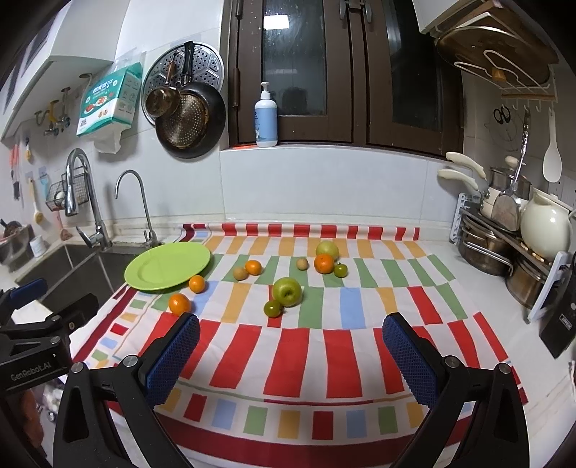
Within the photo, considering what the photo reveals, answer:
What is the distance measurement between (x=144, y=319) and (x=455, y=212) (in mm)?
827

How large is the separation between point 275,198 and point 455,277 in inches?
19.57

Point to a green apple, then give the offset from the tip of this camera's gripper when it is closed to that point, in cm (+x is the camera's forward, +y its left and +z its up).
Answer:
(286, 291), offset (22.3, 0.8, -3.3)

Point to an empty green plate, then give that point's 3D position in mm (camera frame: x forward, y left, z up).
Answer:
[167,265], at (472, 294, -43)

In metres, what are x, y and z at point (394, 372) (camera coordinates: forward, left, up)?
(0.236, -0.136, -0.164)

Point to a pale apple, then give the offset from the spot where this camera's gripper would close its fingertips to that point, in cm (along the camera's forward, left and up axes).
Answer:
[327,249], offset (34.7, -7.6, 3.3)

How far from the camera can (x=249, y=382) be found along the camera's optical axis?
23.6cm

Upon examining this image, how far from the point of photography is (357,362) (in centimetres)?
26.0

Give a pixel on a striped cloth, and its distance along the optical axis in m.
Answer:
[306, 353], 0.280 m

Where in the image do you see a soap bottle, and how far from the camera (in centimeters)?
(266, 121), 50.9 centimeters

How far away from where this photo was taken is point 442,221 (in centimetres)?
58.1

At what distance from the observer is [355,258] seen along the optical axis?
0.511 m

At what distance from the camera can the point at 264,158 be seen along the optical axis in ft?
1.806

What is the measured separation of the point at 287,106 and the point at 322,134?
0.431ft

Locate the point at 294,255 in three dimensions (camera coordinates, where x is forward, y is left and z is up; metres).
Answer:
(0.529, -0.008, -0.018)

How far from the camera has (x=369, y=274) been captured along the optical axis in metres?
0.452

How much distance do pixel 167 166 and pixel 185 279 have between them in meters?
0.394

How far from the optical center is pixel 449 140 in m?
0.519

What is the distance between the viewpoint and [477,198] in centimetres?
49.7

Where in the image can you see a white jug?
(545, 230)

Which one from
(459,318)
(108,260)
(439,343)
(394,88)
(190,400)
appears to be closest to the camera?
(190,400)

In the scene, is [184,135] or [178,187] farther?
[178,187]

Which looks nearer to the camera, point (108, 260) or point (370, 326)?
point (370, 326)
